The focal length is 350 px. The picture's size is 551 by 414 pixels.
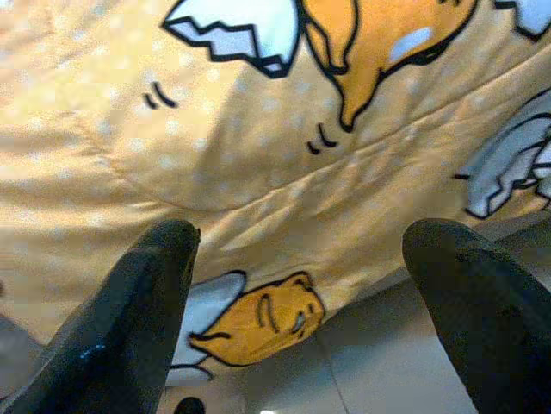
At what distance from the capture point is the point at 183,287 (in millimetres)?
91

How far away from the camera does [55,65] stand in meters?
0.27

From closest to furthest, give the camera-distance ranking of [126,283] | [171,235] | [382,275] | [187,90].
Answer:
[126,283] < [171,235] < [187,90] < [382,275]

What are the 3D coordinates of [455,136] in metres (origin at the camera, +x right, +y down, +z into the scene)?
(0.162, -0.060, 0.309)

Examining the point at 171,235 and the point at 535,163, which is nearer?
the point at 171,235

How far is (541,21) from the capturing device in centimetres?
26.7

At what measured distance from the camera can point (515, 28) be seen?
0.27m

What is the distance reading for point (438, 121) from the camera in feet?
0.98

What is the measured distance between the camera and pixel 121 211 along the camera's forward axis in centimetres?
26.9

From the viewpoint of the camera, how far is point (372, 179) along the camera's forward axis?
12.55 inches

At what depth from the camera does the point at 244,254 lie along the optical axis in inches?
12.82

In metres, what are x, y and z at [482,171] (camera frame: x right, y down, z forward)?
(0.208, -0.032, 0.345)

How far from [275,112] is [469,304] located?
212 mm

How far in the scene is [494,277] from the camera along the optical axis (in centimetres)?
6.9

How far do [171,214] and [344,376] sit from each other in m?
0.53

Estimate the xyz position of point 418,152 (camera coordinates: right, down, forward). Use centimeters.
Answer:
(13.1, -4.6, 31.2)

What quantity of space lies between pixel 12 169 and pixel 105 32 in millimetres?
126

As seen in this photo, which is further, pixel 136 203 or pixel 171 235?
pixel 136 203

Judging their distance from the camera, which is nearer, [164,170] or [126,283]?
[126,283]

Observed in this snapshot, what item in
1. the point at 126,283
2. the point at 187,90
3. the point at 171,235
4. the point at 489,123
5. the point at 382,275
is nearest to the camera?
the point at 126,283

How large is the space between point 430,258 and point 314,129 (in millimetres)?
198

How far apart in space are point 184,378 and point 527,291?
0.38m

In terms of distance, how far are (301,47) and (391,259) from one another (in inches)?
9.61
